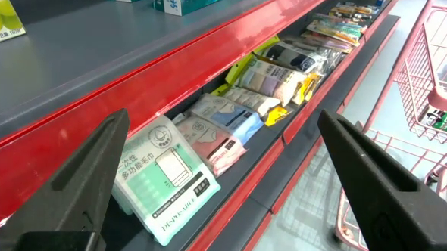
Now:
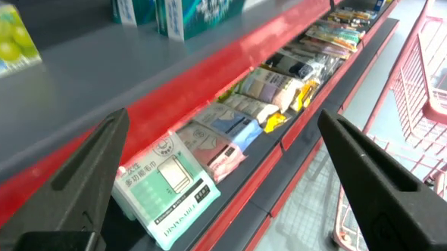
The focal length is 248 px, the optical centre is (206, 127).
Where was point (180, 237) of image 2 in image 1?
[179, 231]
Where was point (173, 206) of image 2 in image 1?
[172, 200]
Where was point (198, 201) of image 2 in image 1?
[198, 195]
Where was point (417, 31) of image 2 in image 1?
[422, 21]
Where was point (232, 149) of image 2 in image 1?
[233, 142]
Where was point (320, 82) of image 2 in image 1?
[322, 75]
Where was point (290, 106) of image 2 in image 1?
[292, 100]
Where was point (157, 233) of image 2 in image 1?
[155, 227]
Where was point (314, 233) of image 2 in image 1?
[316, 229]
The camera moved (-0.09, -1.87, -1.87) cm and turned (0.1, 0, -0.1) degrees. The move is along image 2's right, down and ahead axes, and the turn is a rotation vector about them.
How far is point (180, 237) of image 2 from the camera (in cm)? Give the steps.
Match in image 1: (179, 231)
Lens distortion: small
Without the rotation = (179, 231) rotated by (-0.1, 0, 0.1) degrees = (179, 231)
Shift in y = 231 - 237 = -6 px, too small to triangulate
Depth by eye ≈ 52.0 cm
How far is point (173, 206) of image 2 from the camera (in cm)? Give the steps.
Match in image 1: (172, 200)
Lens distortion: small
Without the rotation = (172, 200) rotated by (-0.1, 0, 0.1) degrees = (172, 200)
Shift in y = 200 - 206 = -6 px, too small to triangulate
Depth by eye ≈ 52.3 cm
